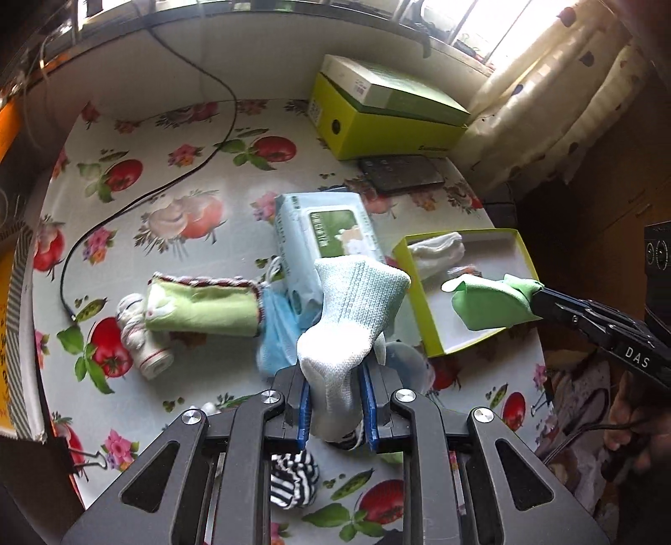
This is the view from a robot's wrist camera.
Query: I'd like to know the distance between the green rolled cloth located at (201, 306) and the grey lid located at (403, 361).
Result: 18.9 cm
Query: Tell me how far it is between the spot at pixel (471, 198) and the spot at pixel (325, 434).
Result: 50.8 cm
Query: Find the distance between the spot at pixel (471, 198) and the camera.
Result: 45.1 cm
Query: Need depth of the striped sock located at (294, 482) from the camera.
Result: 17.7 cm
